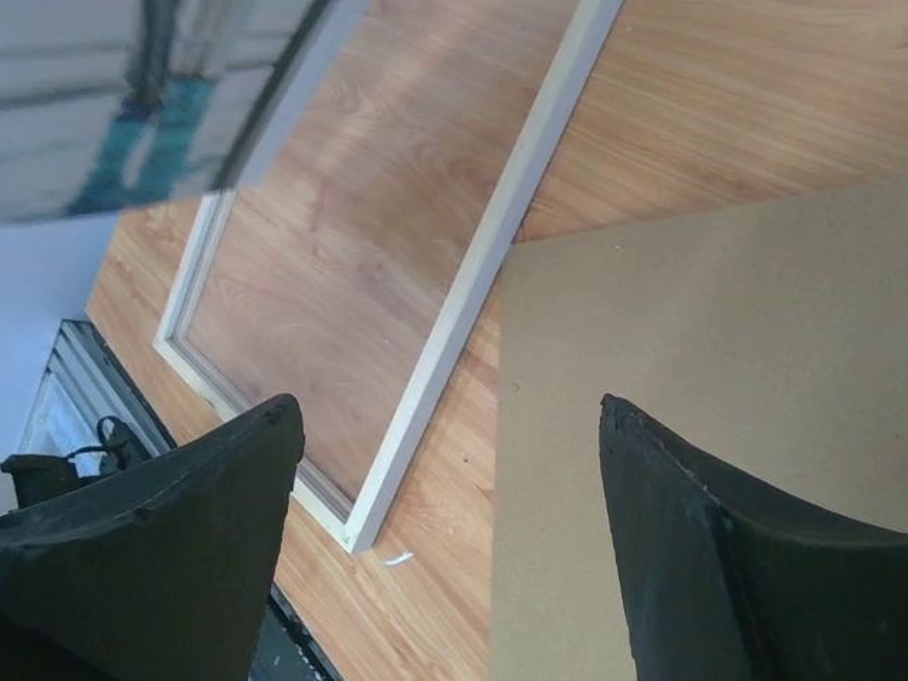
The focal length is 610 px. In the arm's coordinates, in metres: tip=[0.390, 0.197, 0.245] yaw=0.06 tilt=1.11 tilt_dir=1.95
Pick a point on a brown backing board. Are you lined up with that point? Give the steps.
Brown backing board: pixel (834, 327)
Spot straight below the gripper: (682, 414)
Offset right in the picture ≈ 0.077 m
Offset up in the picture ≈ 0.038 m
Picture right, in the arm's axes = (cos(yaw), sin(yaw)) = (cos(0.06), sin(0.06)) = (0.998, 0.060)
Picture up, in the arm's axes = (-sin(yaw), cos(yaw)) = (-0.060, 0.998)
Move = offset right * picture right + offset up * picture up = 0.077 * (0.998, 0.060) + 0.038 * (-0.060, 0.998) = (0.075, 0.043) m
Target = tip + move = (0.390, 0.197) + (0.075, 0.043) = (0.465, 0.240) m
Distance to move = sqrt(0.075^2 + 0.043^2) = 0.086 m
Lined up (within 0.02 m)? 0.086 >= 0.02, so no
